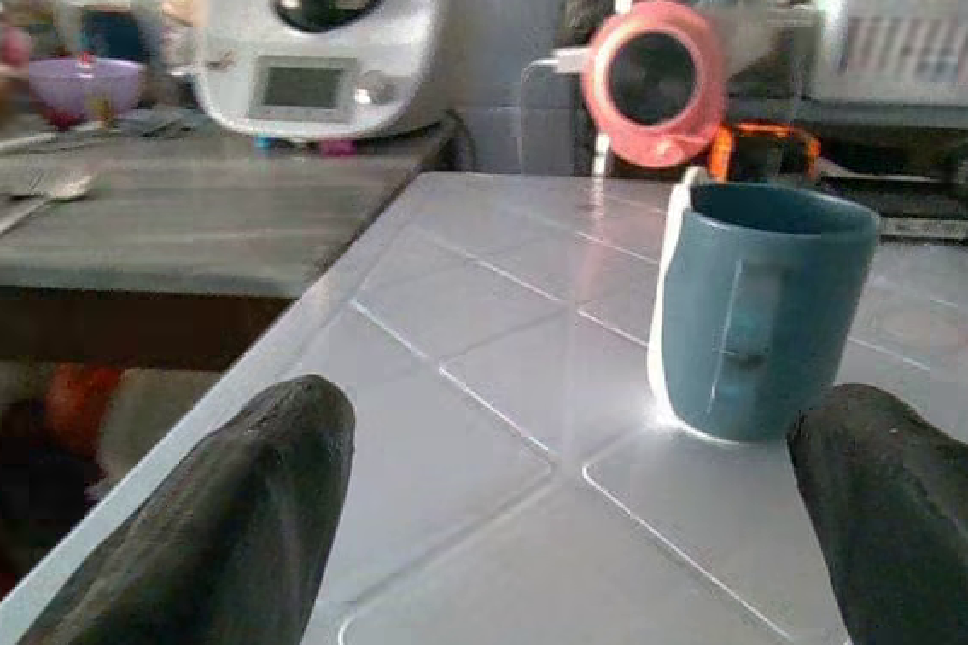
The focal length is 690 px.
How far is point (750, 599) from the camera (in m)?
0.209
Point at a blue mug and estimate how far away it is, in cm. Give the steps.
Location: (763, 307)
Edge pixels: (656, 298), (850, 326)
Size in the image = √((850 − 656)² + (326 − 298)²) = 196 px
Physical size ≈ 7.2 cm
Distance from the camera = focal length × physical size / size in the image = 690 × 7.2 / 196 = 25.3 cm
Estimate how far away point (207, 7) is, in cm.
82.2
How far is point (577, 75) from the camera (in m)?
0.793
